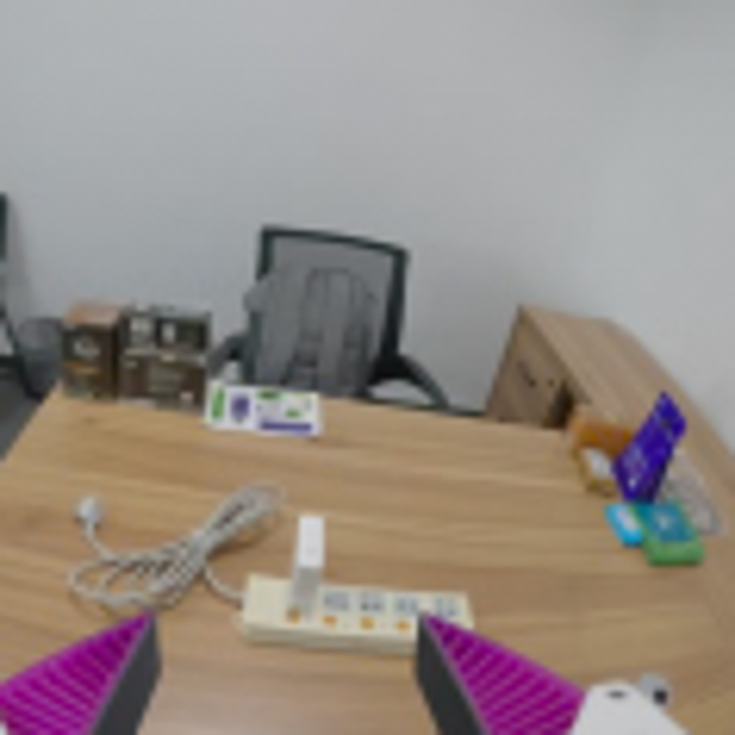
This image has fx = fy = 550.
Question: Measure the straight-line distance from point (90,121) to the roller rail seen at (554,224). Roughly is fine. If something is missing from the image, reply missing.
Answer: missing

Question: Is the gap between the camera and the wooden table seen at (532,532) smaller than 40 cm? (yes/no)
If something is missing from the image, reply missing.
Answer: no

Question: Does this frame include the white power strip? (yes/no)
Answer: yes

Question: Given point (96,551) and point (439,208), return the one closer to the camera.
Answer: From the camera's viewpoint, the closer of point (96,551) and point (439,208) is point (96,551).

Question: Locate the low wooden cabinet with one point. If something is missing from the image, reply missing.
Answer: (569,370)

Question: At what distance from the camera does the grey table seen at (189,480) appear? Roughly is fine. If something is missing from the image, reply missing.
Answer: missing

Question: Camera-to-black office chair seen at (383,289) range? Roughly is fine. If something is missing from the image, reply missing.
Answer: The estimated depth of the black office chair seen at (383,289) from the camera is 149 cm.

